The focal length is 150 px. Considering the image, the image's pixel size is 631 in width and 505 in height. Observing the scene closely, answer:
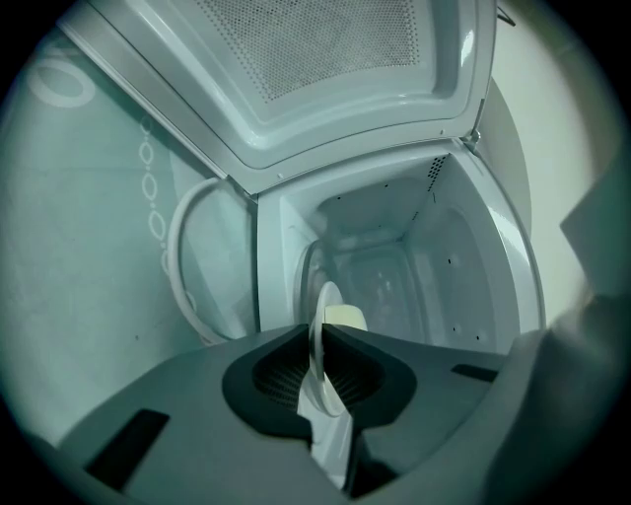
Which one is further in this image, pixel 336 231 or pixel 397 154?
pixel 336 231

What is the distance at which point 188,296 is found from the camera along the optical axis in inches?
3.22

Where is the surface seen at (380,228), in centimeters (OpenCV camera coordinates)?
(13.7, -5.2, 30.2)

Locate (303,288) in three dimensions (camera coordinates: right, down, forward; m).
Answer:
(-0.012, 0.033, 0.136)

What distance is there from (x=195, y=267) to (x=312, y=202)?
12.9 cm

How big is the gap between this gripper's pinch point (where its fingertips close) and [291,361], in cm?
4.0

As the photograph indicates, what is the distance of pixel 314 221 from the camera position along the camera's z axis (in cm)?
20.3

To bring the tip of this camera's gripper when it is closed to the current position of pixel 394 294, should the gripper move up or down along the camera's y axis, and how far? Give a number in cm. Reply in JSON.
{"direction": "down", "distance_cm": 4.4}

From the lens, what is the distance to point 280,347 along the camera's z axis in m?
0.074

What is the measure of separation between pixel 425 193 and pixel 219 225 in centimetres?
23.5

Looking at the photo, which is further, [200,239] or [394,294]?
[394,294]

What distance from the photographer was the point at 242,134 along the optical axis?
0.090 meters

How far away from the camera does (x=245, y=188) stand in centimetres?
13.6

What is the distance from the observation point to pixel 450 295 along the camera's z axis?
0.185 meters

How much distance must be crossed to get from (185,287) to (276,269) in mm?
72

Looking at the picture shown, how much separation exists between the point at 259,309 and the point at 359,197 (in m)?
0.169

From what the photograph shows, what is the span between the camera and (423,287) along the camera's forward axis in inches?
10.40

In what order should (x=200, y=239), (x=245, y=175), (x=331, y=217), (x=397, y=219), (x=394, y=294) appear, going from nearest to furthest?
(x=200, y=239), (x=245, y=175), (x=331, y=217), (x=397, y=219), (x=394, y=294)

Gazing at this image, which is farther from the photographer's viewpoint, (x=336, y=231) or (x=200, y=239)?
(x=336, y=231)

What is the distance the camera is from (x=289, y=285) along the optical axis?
0.127 metres

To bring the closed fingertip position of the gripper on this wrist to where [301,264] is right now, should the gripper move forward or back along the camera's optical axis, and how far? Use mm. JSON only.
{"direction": "forward", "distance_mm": 38}

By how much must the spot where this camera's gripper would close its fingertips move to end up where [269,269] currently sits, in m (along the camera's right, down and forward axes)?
(-0.049, -0.038, 0.020)

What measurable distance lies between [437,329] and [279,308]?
0.298 m

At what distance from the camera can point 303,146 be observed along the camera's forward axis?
4.17 inches

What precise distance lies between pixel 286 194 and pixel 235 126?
0.077 m

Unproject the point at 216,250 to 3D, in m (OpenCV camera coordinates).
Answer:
(-0.083, -0.002, 0.112)

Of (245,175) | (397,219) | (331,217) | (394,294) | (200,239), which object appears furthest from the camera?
(394,294)
